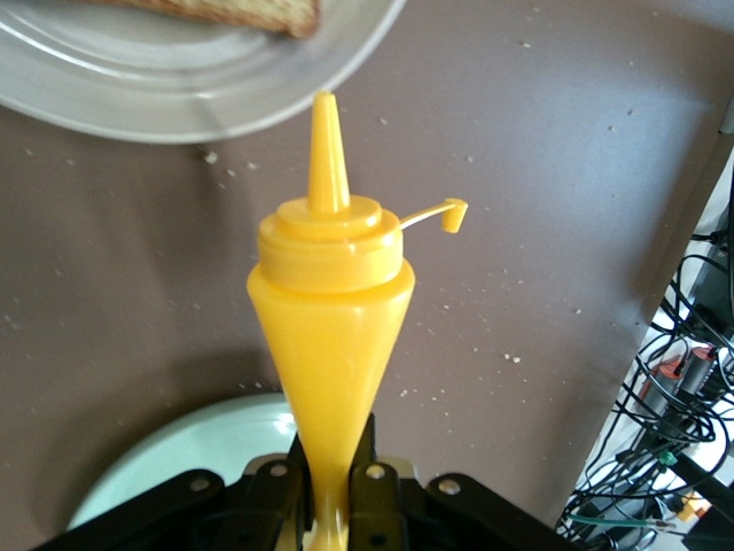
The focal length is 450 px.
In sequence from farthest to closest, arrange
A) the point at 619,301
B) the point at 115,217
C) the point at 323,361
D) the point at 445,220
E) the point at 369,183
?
the point at 619,301 > the point at 445,220 > the point at 369,183 > the point at 115,217 > the point at 323,361

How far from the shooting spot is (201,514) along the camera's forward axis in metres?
0.103

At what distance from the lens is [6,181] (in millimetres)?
168

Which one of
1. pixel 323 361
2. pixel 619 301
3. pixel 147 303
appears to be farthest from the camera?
pixel 619 301

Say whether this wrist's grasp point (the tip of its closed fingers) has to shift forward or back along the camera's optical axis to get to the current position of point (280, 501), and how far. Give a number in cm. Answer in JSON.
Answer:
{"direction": "back", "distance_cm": 5.9}

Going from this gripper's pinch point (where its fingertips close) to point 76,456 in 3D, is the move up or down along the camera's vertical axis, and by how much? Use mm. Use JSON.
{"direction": "down", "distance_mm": 38}

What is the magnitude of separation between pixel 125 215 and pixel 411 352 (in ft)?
0.714

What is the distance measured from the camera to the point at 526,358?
16.87 inches

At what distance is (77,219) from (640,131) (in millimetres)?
372

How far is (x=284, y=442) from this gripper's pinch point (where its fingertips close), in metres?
0.166

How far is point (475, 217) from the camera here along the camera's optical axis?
0.298 meters

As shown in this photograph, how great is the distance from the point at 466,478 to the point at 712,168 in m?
0.447

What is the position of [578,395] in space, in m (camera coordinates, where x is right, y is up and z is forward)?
(0.254, -0.143, 0.536)

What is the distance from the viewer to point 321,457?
0.125 m

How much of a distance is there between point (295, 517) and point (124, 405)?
17.5 cm

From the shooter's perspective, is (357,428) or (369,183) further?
(369,183)

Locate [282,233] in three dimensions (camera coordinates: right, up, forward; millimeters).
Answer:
(-22, 11, 111)

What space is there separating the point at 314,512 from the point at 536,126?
256mm

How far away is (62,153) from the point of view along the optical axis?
172 millimetres

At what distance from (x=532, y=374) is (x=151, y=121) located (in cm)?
41.0

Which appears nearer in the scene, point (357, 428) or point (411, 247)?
point (357, 428)

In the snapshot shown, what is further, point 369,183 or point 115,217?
point 369,183

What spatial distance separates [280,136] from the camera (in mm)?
209

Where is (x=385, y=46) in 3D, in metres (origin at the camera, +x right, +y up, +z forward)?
(0.008, 0.111, 0.211)

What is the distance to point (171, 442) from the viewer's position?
0.819 ft

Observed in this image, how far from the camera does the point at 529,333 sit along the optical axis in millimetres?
406

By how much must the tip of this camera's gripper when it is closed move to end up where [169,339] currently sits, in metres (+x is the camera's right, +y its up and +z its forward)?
(-0.095, 0.027, 0.070)
